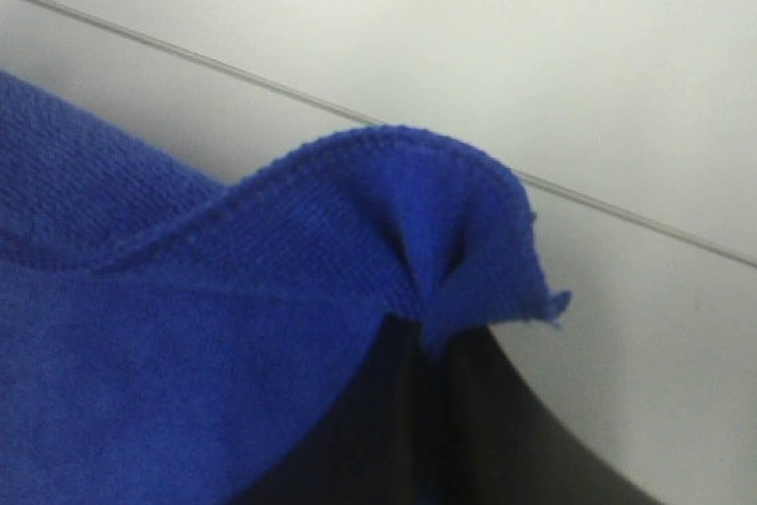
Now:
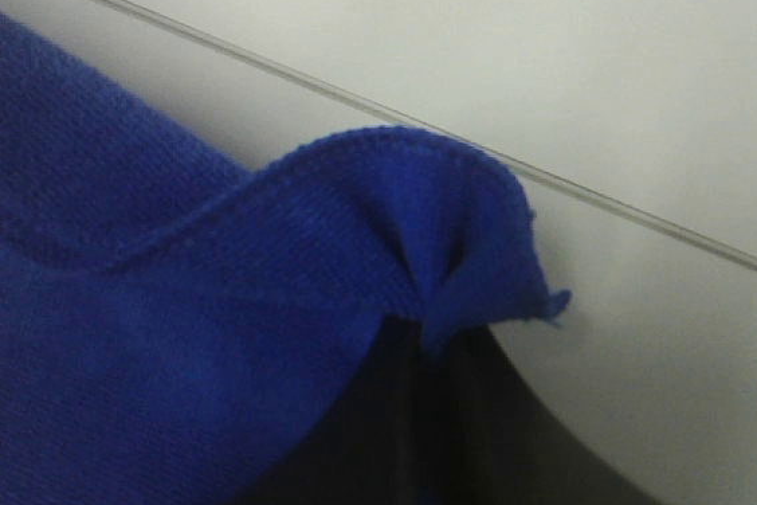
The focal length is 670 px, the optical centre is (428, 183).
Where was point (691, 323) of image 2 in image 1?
[640, 283]
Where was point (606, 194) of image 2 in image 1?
[576, 191]
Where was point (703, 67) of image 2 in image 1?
[650, 90]
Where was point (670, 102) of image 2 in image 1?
[624, 118]
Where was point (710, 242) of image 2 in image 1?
[654, 223]
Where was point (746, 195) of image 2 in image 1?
[681, 187]
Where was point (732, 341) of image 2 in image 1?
[669, 295]
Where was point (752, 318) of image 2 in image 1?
[684, 278]
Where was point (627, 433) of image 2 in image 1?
[594, 363]
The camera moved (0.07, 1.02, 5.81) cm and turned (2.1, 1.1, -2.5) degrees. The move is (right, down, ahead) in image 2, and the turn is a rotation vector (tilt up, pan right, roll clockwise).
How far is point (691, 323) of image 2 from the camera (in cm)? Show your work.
Match in image 1: (640, 283)
Lens distortion: small
Corrected for the turn = (640, 283) rotated by (-2.1, -1.1, 2.5) degrees = (622, 316)
Shift in x = 622 - 691 = -69 px
Pixels from centre = 622 - 428 = 194 px
Depth = (focal length * move right - pixels from centre * move ahead) / shift = (670 * 0.07 - 194 * 5.81) / (-69) = (46.9 - 1127.14) / (-69) = -1080.24 / (-69) = 15.7 cm
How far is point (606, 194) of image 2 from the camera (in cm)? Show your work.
Match in image 1: (576, 191)
Lens distortion: small
Corrected for the turn = (576, 191) rotated by (-2.1, -1.1, 2.5) degrees = (562, 222)
Shift in x = 562 - 606 = -44 px
Pixels from centre = 562 - 428 = 134 px
Depth = (focal length * move right - pixels from centre * move ahead) / shift = (670 * 0.07 - 134 * 5.81) / (-44) = (46.9 - 778.54) / (-44) = -731.64 / (-44) = 16.6 cm
